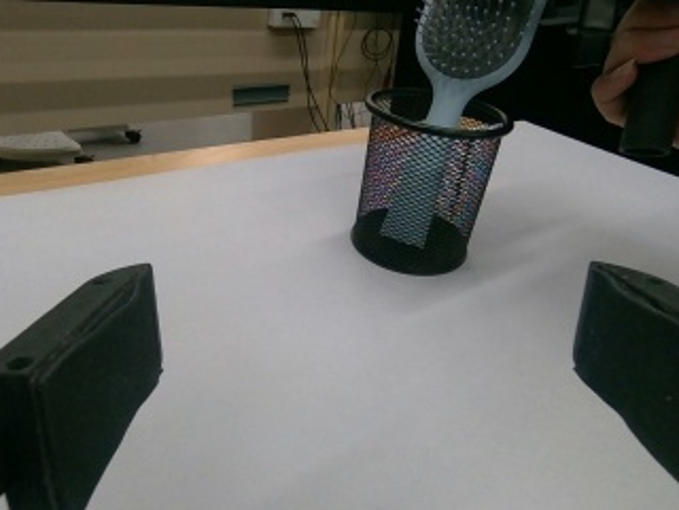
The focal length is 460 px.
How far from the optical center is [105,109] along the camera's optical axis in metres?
1.288

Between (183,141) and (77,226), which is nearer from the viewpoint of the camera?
(77,226)

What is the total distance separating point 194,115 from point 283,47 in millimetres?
364

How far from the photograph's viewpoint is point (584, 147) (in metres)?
0.583

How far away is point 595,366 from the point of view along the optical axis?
9.1 cm

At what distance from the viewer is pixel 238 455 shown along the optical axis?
0.590 ft

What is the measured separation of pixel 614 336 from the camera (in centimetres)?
8.6

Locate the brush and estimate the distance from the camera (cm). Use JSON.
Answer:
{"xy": [469, 43], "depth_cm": 28.8}

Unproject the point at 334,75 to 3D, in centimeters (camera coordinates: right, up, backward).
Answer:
(-2.1, 63.8, -163.9)

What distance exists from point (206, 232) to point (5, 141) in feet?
5.749

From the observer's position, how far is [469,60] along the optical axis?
0.949ft

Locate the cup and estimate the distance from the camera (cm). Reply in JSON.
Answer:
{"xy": [423, 192], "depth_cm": 27.4}

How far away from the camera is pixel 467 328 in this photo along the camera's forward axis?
10.35 inches

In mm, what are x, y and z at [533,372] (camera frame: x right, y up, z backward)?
(99, -60, -240)

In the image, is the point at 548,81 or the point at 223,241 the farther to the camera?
the point at 548,81

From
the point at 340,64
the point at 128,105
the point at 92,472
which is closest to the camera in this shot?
the point at 92,472

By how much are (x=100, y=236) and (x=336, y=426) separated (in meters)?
0.206

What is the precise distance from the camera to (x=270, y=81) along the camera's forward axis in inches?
60.05

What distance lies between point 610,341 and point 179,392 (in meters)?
0.174
